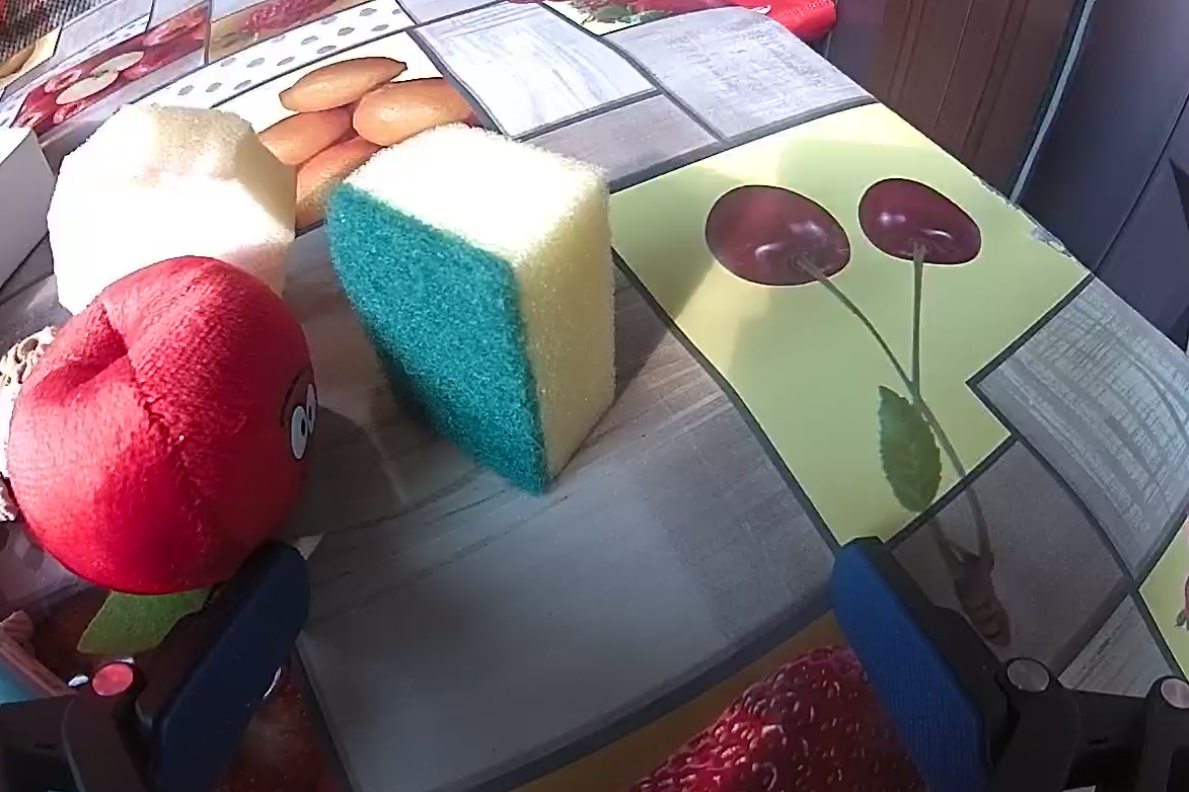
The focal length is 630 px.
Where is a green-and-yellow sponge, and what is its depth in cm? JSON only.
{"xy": [476, 316], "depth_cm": 8.9}
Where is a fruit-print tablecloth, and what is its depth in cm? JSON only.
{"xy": [831, 326], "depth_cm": 14.1}
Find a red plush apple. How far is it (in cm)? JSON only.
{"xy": [162, 427], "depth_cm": 7.9}
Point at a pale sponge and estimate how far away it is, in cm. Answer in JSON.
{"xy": [172, 205], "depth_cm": 10.3}
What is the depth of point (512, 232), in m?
0.082
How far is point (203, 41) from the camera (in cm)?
28.3
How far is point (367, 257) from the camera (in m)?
0.097
